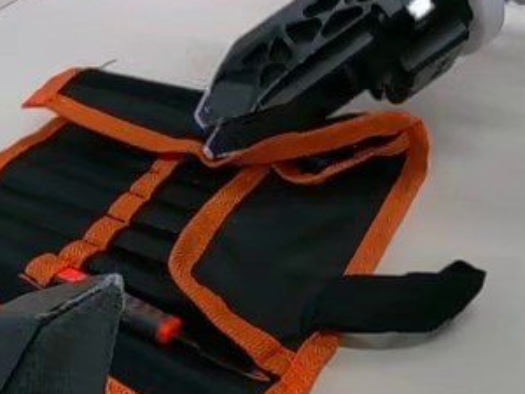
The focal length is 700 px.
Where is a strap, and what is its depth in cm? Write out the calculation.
Pixel: (415, 303)
Endpoints: (304, 314), (476, 292)
Size in the image = √((476 - 304)² + (314 - 292)²) = 173 px
True size ≈ 5.5 cm
Distance = focal length · true size / size in the image = 700 · 5.5 / 173 = 22.3 cm
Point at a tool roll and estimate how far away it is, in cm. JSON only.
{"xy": [256, 246], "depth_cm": 24.0}
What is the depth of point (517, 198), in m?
0.261
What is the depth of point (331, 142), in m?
0.266
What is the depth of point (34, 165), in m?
0.280
